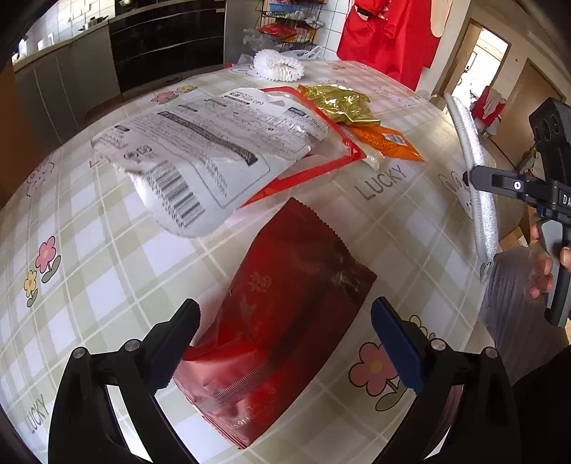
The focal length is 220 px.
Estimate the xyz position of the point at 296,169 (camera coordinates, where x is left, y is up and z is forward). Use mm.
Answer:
(-9, 46, 145)

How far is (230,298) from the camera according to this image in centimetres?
10.6

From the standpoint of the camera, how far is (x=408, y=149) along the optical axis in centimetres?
25.3

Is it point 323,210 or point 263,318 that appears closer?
point 263,318

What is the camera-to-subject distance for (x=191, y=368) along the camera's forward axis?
93mm

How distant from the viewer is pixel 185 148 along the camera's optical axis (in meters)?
0.098

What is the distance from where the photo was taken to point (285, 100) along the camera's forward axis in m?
0.173

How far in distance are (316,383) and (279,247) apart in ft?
0.296

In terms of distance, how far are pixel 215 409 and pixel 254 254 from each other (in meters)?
0.090

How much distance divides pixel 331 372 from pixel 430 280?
12.0 centimetres

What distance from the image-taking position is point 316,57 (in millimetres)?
899

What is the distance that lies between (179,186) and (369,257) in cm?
14.5

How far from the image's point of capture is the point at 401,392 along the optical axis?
113 millimetres

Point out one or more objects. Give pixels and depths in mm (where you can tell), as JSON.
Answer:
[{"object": "dark red snack bag", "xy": [285, 321], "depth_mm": 106}, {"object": "white foam fruit net", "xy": [278, 66]}, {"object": "red garment", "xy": [388, 32]}, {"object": "white printed wrapper", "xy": [200, 157], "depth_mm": 98}, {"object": "orange packet", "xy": [388, 142], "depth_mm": 243}, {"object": "gold foil wrapper", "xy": [339, 104], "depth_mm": 274}]

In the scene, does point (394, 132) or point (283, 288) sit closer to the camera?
point (283, 288)

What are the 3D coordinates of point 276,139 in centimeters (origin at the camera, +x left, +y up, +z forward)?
(0.5, 6.6, 13.9)

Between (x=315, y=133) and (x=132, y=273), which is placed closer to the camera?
(x=132, y=273)

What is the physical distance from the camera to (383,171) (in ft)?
0.748
